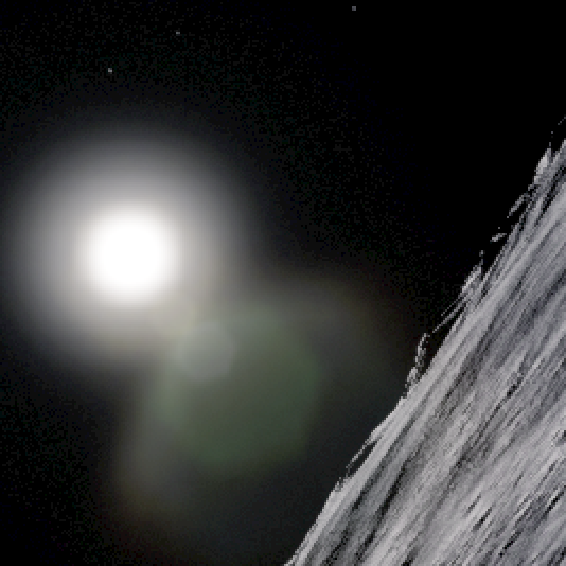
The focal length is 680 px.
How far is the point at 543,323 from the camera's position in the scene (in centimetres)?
3849

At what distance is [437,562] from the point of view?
27.3 metres

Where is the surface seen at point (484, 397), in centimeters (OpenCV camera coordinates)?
(1153, 703, 4188)

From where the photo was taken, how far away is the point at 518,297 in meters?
52.9

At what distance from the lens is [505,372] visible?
4033 cm

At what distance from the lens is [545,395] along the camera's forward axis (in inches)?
1094

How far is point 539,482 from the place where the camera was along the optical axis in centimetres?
2115

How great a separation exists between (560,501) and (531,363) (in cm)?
1767

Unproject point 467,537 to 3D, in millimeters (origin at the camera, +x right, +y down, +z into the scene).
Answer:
(6534, 9430, 25373)

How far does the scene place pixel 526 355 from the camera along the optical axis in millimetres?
37475

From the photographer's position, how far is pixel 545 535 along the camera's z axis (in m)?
17.6

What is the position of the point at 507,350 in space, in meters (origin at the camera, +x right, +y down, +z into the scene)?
(13.37, 4.45, 43.90)

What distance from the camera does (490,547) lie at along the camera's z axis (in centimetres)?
2153
